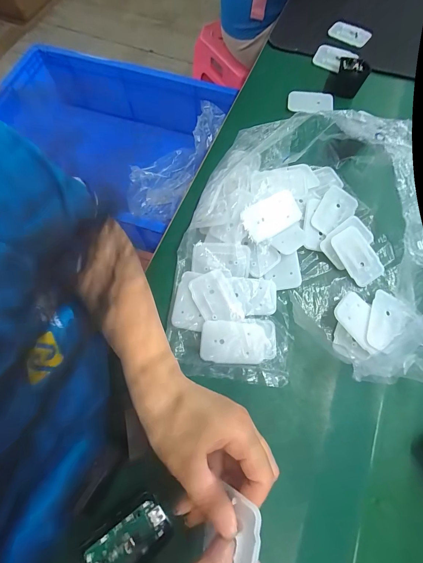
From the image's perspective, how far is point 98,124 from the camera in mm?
807

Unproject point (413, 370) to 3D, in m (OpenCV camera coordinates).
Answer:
(0.205, 0.091, 0.279)

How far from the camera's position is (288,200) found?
0.34m

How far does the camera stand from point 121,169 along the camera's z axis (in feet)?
3.12

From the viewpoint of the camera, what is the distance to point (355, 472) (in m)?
0.27

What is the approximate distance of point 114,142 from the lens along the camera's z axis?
2.829ft

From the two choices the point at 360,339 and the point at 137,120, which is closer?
the point at 360,339

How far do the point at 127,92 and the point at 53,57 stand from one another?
0.16m

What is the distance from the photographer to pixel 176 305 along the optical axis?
0.32 meters

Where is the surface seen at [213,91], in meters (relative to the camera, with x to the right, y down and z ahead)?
(0.005, -0.424, 0.624)

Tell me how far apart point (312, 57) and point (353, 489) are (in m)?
0.62

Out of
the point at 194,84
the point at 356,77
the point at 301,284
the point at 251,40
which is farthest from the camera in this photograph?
the point at 251,40

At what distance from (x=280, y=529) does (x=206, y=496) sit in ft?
0.50

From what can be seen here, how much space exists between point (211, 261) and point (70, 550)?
288 millimetres

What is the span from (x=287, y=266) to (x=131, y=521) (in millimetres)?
291

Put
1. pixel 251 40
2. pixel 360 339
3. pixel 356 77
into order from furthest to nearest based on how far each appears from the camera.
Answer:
pixel 251 40, pixel 356 77, pixel 360 339

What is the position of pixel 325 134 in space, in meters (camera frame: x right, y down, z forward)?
(0.141, -0.183, 0.345)

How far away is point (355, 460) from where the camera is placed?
27.8 cm

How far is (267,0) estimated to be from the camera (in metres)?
0.63

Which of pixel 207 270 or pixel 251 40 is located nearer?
pixel 207 270

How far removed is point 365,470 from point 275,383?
0.12 meters

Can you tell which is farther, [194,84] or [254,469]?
[194,84]

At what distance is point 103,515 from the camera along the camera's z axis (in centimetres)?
23.8
